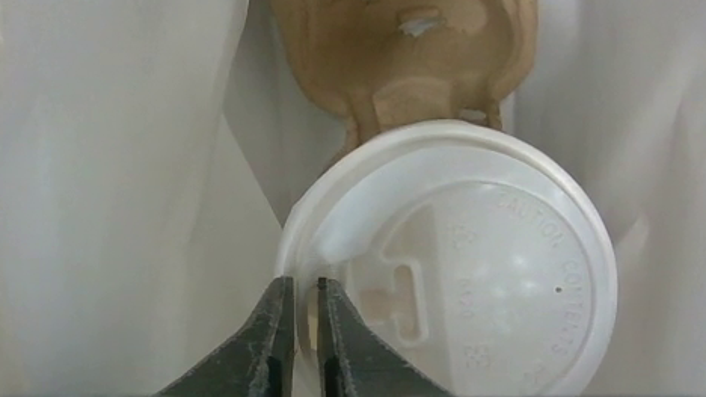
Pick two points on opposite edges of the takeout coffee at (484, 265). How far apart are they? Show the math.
Physical size ≈ 8.6 cm
Endpoints: (326, 172), (609, 339)
Apparent size = √((609 − 326)² + (339 − 172)²) = 329 px
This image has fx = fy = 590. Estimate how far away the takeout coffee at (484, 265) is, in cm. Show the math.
Depth = focal length × physical size ÷ apparent size = 590 × 8.6 ÷ 329 = 15.4 cm
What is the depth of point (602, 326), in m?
0.152
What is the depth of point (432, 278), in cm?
14.7
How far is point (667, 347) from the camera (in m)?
0.243
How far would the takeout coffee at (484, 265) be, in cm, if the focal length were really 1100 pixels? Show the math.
Depth = focal length × physical size ÷ apparent size = 1100 × 8.6 ÷ 329 = 28.8 cm
